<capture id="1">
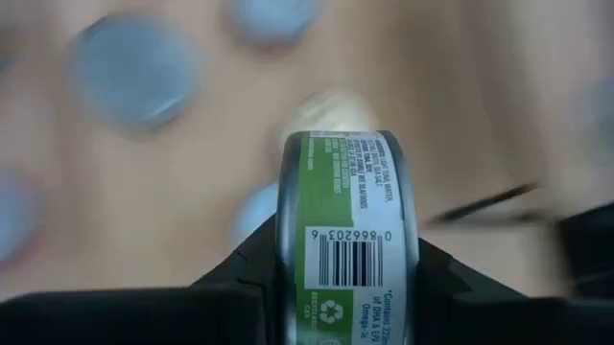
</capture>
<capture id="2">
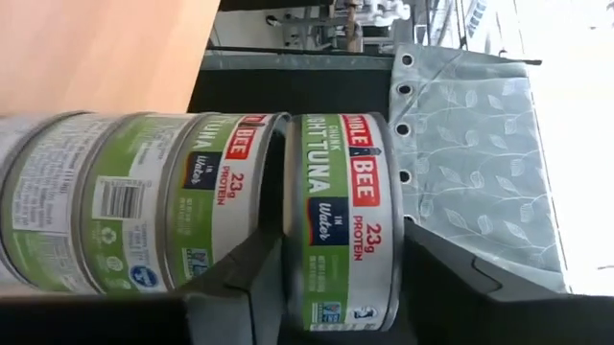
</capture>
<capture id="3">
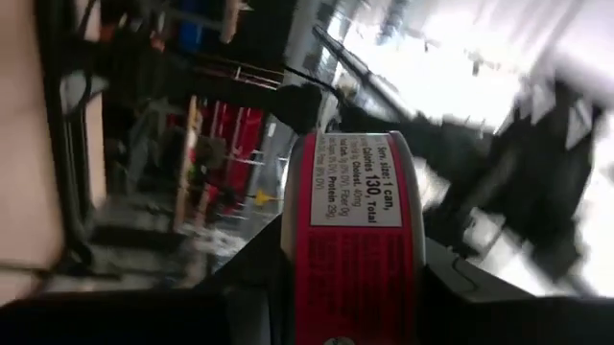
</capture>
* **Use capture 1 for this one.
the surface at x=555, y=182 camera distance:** 10.5 in.
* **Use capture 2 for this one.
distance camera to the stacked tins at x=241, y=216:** 3.7 in.
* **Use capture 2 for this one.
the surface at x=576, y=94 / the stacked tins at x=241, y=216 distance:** 118.5 in.
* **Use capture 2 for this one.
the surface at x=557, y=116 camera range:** 88.8 in.
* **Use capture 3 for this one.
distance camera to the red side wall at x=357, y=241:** 2.9 in.
